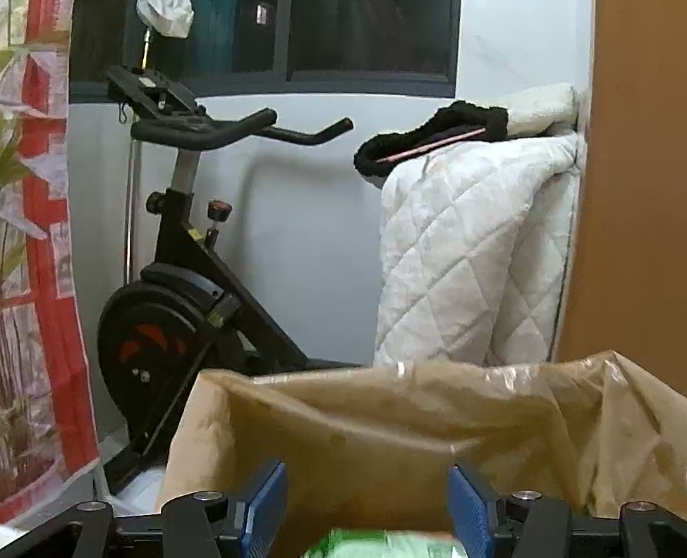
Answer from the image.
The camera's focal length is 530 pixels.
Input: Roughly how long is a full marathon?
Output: About 42 kilometres
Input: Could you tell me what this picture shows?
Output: A gripper hovers over an open brown container with a green and white item inside, while a black exercise bike and a draped white quilt stand behind it near a window.
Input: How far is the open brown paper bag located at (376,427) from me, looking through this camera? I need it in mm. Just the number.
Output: 340
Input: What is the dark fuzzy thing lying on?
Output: It is lying on top of the white quilted fabric.
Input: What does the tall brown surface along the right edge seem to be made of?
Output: It looks like wood.
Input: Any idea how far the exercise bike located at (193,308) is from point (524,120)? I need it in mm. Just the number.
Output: 789
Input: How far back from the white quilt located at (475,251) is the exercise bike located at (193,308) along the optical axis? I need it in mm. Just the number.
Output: 412
